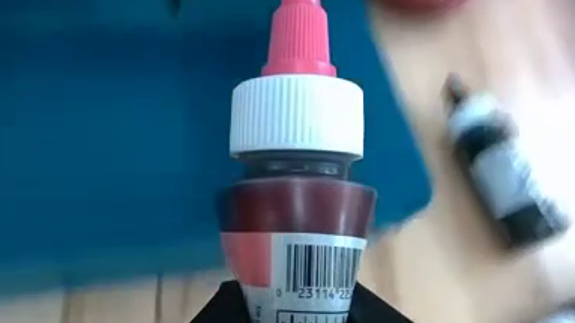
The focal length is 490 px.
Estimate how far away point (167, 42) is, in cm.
30.5
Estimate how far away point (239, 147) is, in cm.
9.1
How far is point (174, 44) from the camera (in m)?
0.306
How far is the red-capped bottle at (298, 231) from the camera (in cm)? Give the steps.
Actual span ≈ 2.7 cm
Opposite edges: (222, 231), (367, 231)
Span in pixels = 367 − 222 = 145 px
Depth = focal length × actual span ÷ span in pixels = 490 × 2.7 ÷ 145 = 9.1 cm
